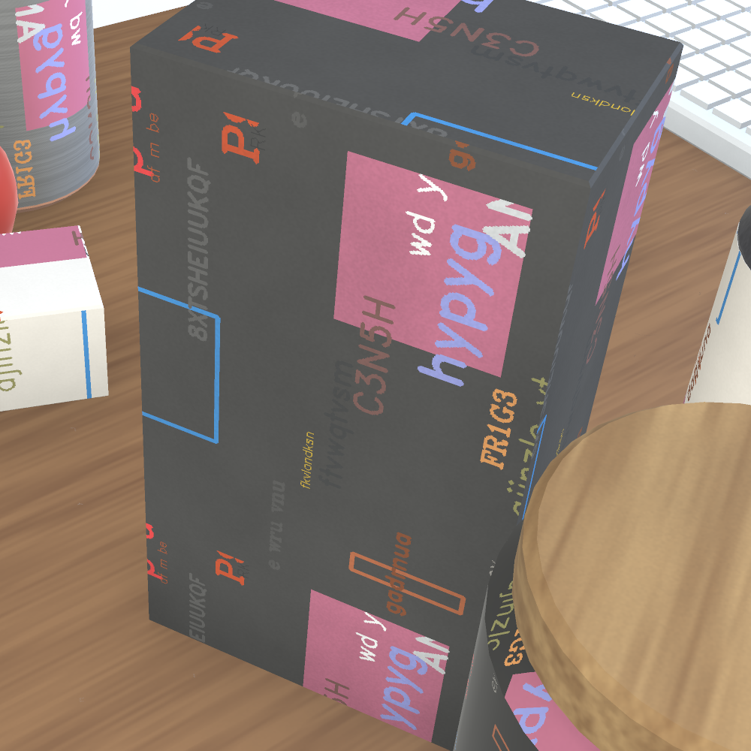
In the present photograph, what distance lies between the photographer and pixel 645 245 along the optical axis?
1.780 ft

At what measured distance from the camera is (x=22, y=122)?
495 millimetres

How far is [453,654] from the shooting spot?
0.331 m

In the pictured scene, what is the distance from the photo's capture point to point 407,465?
300 millimetres

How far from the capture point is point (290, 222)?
0.900 ft

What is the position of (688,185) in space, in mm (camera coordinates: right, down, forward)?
(133, -81, 581)

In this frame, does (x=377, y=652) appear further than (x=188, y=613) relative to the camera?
No

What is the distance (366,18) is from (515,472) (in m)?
0.100

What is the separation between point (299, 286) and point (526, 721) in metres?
0.109

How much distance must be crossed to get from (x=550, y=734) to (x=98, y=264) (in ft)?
1.098

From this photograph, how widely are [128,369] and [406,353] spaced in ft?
0.651

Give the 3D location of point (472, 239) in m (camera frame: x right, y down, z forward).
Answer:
(0.018, -0.026, 0.258)

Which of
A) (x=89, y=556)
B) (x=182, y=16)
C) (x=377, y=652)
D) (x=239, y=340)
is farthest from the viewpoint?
(x=89, y=556)

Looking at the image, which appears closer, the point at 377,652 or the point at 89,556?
the point at 377,652

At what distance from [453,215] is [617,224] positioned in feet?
0.153

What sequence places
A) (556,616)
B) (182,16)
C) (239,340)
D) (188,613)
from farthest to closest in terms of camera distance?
(188,613) > (239,340) > (182,16) > (556,616)

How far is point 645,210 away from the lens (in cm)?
56.2

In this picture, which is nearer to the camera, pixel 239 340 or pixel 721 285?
pixel 239 340

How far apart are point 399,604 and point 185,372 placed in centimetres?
7.6

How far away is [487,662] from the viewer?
223 millimetres

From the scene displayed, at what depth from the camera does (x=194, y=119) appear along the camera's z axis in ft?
0.884

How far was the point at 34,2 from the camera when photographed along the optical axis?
1.540 feet

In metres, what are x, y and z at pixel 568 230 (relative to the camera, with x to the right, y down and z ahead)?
(0.035, -0.026, 0.248)
